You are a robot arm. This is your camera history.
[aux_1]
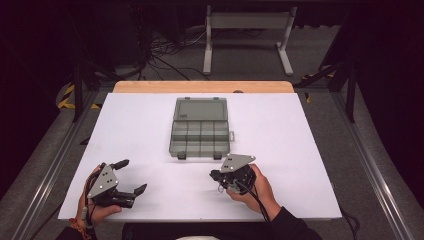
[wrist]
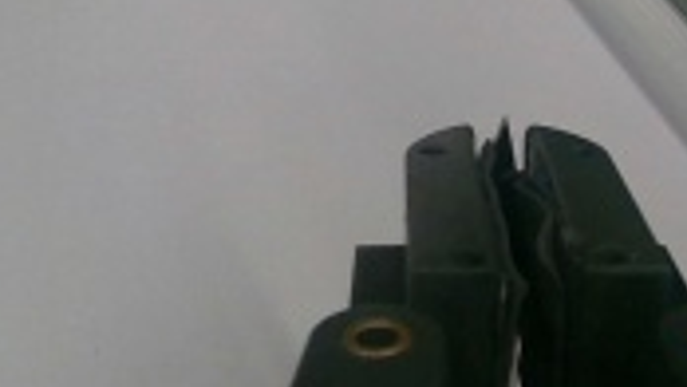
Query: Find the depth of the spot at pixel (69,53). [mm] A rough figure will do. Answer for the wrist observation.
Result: Estimated at 196 millimetres.
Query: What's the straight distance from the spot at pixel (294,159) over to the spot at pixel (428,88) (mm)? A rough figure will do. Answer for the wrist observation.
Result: Best guess: 34 millimetres.
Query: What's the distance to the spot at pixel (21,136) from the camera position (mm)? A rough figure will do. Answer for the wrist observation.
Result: Around 186 millimetres.
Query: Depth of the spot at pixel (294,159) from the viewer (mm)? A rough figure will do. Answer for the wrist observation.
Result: Somewhere near 182 millimetres.
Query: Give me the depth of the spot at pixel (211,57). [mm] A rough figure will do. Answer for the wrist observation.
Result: That's 196 millimetres.
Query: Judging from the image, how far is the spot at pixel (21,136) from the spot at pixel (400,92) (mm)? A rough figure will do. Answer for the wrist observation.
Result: It's about 81 millimetres.
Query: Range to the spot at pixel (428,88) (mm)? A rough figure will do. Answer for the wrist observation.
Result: 190 millimetres.
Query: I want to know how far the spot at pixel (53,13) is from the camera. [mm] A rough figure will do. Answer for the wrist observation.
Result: Maybe 202 millimetres.
